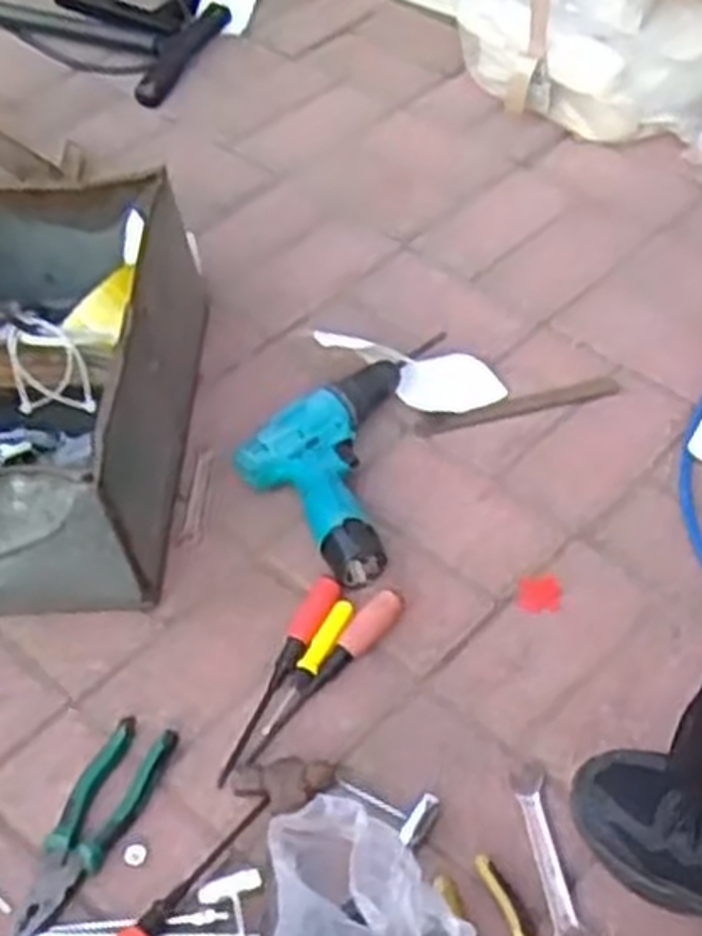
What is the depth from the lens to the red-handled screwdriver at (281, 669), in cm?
94.0
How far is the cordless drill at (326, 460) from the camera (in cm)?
107.8
